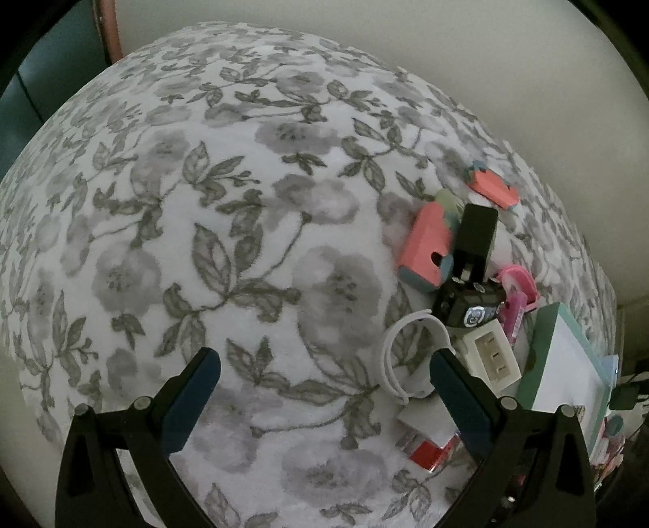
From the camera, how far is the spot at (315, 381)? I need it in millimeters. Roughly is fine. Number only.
151
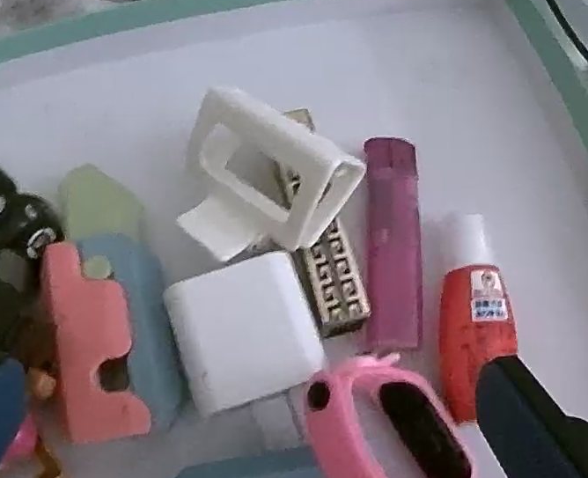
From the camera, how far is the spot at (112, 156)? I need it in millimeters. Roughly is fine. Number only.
213
